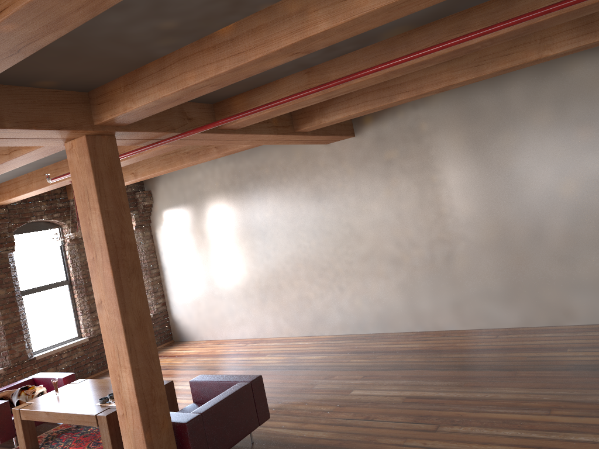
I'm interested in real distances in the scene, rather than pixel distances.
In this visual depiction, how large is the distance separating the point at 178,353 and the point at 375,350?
4023mm

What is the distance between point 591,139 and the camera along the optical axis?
6343mm

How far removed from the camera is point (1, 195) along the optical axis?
24.9 feet

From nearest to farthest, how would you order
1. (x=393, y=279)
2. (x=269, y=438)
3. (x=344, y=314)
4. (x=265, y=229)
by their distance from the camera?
(x=269, y=438) < (x=393, y=279) < (x=344, y=314) < (x=265, y=229)

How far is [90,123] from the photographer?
4.04 meters

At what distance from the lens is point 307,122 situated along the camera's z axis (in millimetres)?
6427

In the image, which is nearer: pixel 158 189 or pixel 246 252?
pixel 246 252

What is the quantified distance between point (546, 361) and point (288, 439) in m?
2.92

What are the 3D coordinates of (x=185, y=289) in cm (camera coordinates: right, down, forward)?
(-227, 176, 1029)

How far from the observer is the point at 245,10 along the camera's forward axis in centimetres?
309

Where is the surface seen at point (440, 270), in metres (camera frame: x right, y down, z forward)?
(2.04, 1.02, 7.51)

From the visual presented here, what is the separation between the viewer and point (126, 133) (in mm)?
4410

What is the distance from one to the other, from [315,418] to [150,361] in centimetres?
200

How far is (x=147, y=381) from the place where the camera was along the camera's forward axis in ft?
13.8

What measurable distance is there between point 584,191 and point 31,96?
6130mm

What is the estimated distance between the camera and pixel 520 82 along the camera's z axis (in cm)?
670

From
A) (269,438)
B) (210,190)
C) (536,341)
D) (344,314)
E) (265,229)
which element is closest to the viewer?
(269,438)

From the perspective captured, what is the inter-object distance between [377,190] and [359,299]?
177 centimetres

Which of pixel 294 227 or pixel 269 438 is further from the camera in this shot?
pixel 294 227

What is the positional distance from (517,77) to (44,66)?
565 centimetres

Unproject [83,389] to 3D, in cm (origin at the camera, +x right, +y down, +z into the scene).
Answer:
(-259, 226, 622)

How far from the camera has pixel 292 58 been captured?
11.0 feet

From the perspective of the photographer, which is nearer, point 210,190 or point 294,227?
point 294,227
